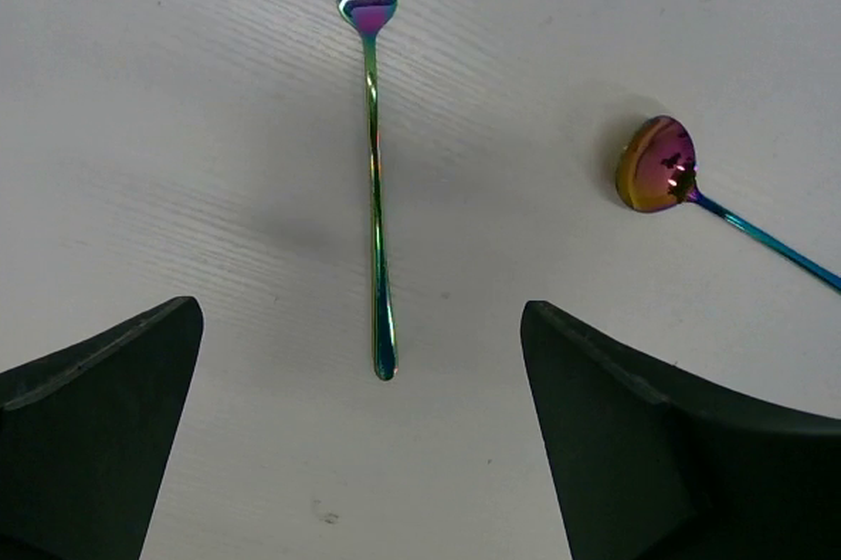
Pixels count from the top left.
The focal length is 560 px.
### If the arm jogs its gripper a bit to the left in the camera image, does that move it toward or away from the iridescent spoon at (657,170)?
away from

### With the picture turned half a revolution, where would the gripper lie relative to the iridescent spoon at (657,170), left or right?
right

